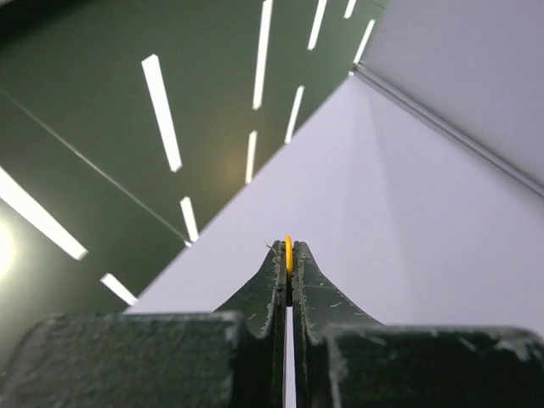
Question: Work out how far the point at (6,170) is from the camera's viewpoint.
Options: 0.637 m | 1.547 m | 0.992 m
Answer: 0.992 m

Question: Work out how far the point at (9,29) is from the camera's viewpoint.
Options: 1.700 m | 1.181 m
Answer: 1.181 m

Question: Work out how far the point at (31,144) is from the camera's viewpoint.
Options: 1.722 m | 1.035 m
Answer: 1.035 m

